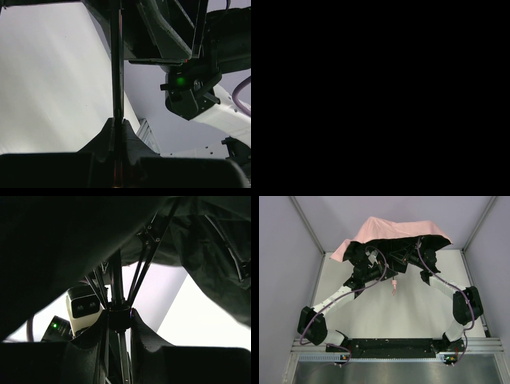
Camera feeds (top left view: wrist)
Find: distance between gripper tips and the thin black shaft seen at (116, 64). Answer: 66 millimeters
